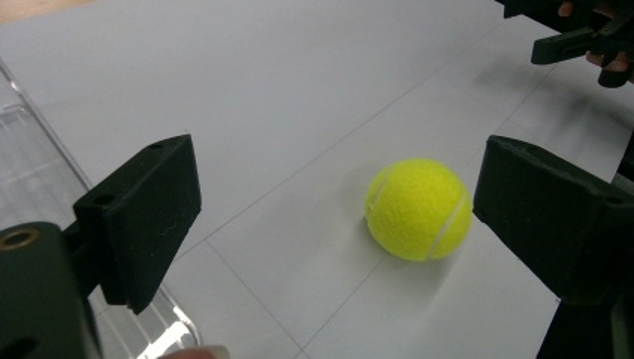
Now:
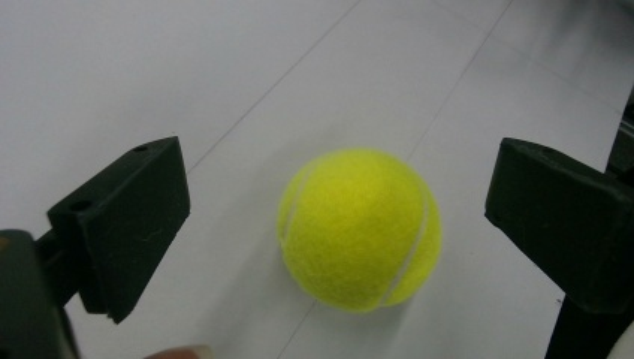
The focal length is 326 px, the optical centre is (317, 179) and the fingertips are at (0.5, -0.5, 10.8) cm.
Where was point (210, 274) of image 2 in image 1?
[305, 239]
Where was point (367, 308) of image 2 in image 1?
[419, 258]
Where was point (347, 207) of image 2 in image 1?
[411, 190]
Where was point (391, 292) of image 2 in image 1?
[435, 247]
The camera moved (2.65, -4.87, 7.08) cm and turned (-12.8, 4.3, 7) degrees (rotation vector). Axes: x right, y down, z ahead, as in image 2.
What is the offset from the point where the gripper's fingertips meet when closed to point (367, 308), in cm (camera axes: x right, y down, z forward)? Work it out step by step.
In image 1: (419, 258)
Lens distortion: small
Without the rotation = (419, 258) rotated by (12.8, -4.3, -7) degrees = (395, 172)
Disparity in y = 172 - 308 = -136 px
Pixels from centre = 172 - 179 = -7 px
Depth = (focal length * move down - pixels from centre * move ahead) / disparity = (326 * (-4.87) - (-7) * 7.08) / (-136) = (-1587.62 - (-49.56)) / (-136) = -1538.06 / (-136) = 11.3 cm
Right of the camera = (x - centre x) * depth / focal length = (367 - 317) * 11.3 / 326 = 1.7 cm
Down from the camera = (y - centre y) * depth / focal length = (308 - 179) * 11.3 / 326 = 4.5 cm
Offset = (right, down, depth) - fingertips = (1.7, 4.5, 11.3) - (0.5, -0.5, 10.8) = (1.2, 5.0, 0.5) cm
If I closed now, would that point be between the fingertips? no
